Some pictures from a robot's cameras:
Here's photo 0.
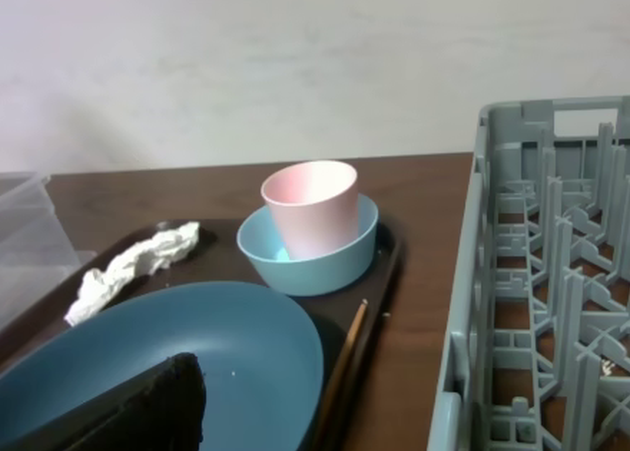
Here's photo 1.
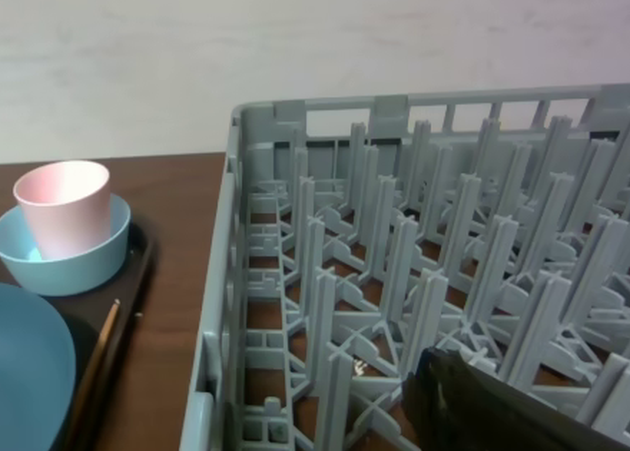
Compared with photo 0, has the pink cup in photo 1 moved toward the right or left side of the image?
left
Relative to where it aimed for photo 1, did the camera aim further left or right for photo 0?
left
